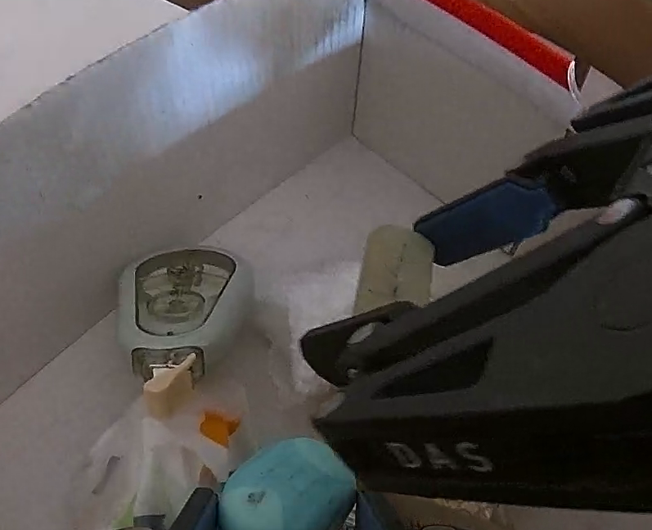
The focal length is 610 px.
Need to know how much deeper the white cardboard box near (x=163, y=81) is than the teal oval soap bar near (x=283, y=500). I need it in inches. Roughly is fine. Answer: 2 inches
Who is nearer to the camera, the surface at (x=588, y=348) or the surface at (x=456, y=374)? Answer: the surface at (x=588, y=348)
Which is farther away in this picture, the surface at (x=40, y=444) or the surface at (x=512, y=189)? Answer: the surface at (x=40, y=444)
